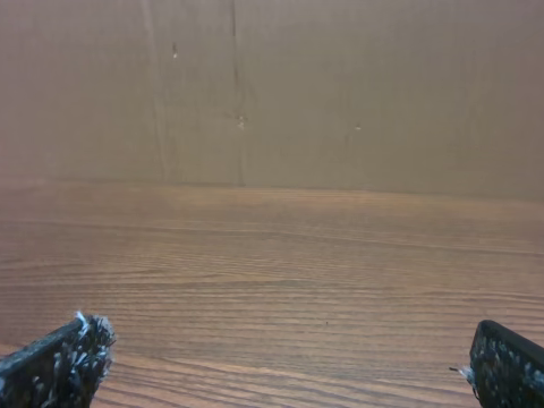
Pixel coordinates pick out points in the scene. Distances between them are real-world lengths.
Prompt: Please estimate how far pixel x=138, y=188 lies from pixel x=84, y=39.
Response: about 25.4 centimeters

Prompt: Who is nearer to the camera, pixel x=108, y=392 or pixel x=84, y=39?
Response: pixel x=108, y=392

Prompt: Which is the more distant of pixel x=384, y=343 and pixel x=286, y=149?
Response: pixel x=286, y=149

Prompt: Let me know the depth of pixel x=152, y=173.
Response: about 68.5 centimeters

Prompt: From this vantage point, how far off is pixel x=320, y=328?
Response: about 34.4 centimeters

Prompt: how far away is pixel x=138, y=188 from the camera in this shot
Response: about 66.5 centimeters

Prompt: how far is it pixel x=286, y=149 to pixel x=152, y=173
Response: about 25.4 centimeters

